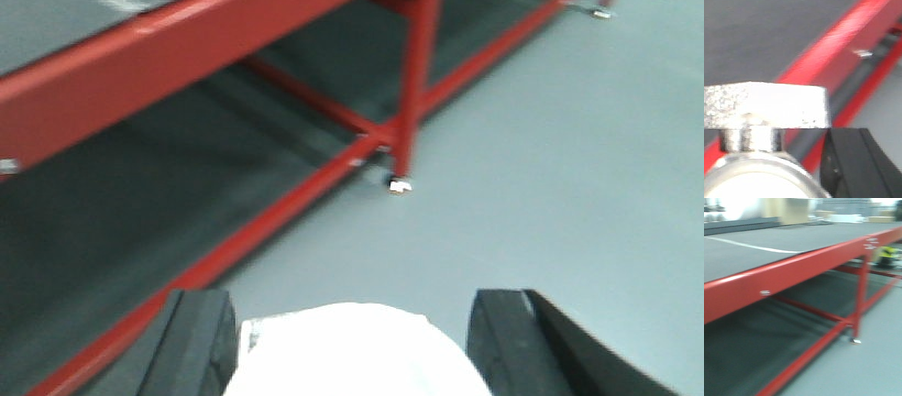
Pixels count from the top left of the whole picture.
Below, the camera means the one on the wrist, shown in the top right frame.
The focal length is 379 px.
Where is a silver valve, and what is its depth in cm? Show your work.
Pixel: (752, 107)
Edge pixels: (751, 82), (752, 151)
Apparent size = √((752 − 751)² + (151 − 82)²) = 69 px
True size ≈ 2.0 cm
Distance = focal length × true size / apparent size = 379 × 2.0 / 69 = 11.0 cm
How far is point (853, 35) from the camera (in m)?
0.51
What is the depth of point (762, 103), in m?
0.11
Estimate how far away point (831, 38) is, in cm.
49.5
